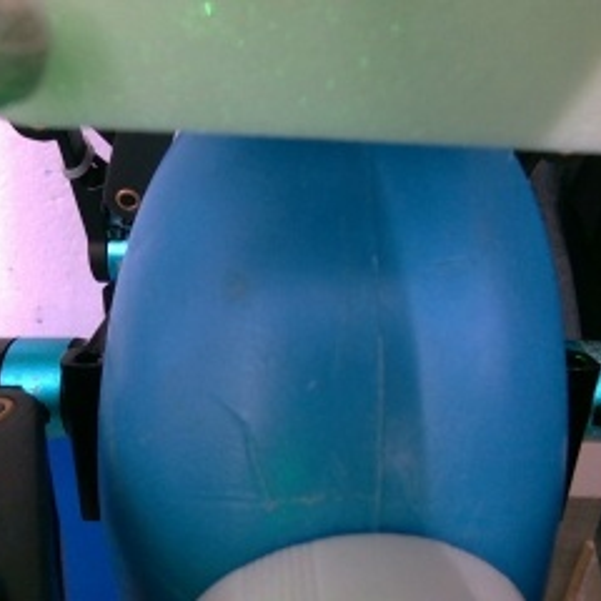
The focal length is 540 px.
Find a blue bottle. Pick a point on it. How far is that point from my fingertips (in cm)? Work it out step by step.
Where the fingertips would meet: at (305, 331), depth ≈ 11.2 cm
Blue bottle: at (334, 394), depth ≈ 6.0 cm
Forward = object depth − fingertip depth = 6.0 − 11.2 = -5.2 cm
Right of the fingertips ≈ -0.2 cm
Down from the fingertips ≈ 0.4 cm
Straight-line distance = √(forward² + right² + down²) = √((-5.2)² + (-0.2)² + 0.4²) = 5.2 cm
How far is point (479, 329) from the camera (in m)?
0.062
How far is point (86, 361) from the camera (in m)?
0.087
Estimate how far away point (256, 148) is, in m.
0.068
